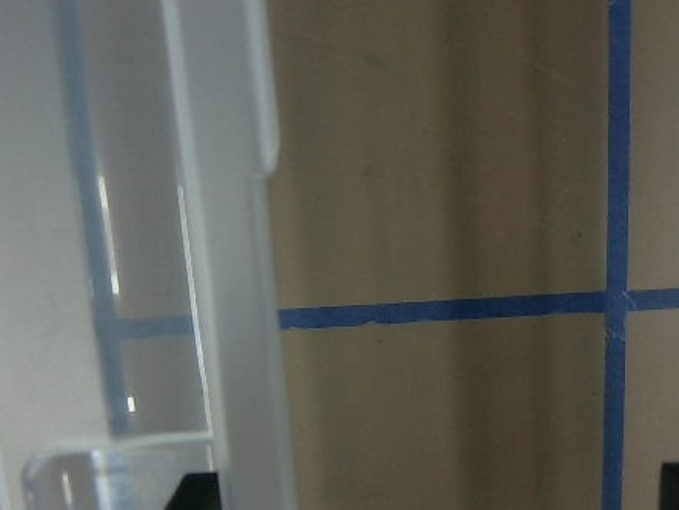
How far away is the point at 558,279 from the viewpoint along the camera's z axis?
323mm

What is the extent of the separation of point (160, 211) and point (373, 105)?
0.341 feet

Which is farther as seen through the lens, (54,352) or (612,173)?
(54,352)

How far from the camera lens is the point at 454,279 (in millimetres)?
324

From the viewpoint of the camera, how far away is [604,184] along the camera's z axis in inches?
12.32

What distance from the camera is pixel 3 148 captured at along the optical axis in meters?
0.313

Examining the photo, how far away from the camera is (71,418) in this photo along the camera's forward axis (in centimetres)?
34.0

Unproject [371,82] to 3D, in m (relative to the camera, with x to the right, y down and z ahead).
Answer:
(0.014, -0.074, 0.305)

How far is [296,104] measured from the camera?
12.11 inches

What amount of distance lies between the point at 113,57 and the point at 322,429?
190mm

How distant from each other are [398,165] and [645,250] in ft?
0.394

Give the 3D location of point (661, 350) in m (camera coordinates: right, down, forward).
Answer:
(0.151, 0.045, 0.330)

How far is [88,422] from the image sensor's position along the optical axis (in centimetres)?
34.1

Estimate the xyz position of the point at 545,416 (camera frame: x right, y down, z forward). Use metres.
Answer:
(0.098, 0.077, 0.338)

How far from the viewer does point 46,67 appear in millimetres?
305

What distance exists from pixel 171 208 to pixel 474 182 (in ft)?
0.439

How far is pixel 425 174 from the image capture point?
0.314 meters

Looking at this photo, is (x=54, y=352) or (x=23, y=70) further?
(x=54, y=352)

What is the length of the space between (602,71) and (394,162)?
9.9 centimetres

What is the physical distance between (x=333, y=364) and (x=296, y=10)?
158mm

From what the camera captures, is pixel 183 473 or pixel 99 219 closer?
pixel 99 219
